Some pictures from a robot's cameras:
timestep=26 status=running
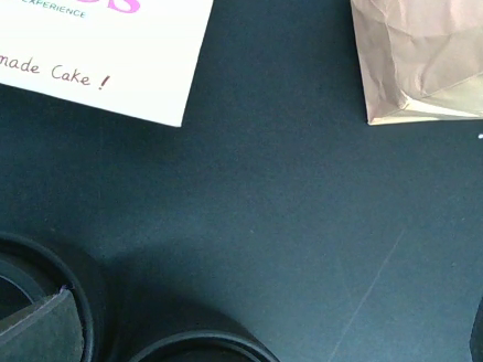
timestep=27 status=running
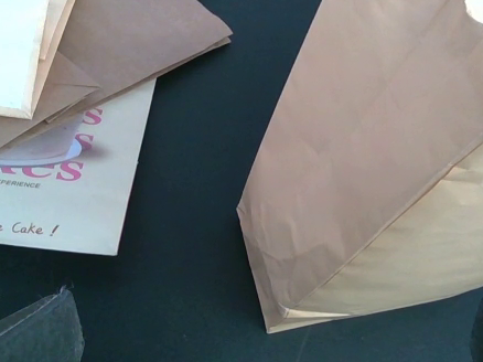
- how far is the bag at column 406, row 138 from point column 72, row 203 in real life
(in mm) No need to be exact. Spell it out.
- two hundred fifty-nine millimetres
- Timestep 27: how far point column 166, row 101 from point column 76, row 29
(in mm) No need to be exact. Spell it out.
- one hundred fifteen millimetres
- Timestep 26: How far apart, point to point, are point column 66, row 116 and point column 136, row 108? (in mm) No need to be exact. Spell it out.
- fifty-one millimetres
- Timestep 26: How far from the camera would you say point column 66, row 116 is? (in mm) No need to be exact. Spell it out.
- two hundred sixty-two millimetres
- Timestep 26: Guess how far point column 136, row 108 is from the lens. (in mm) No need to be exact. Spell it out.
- two hundred forty-one millimetres
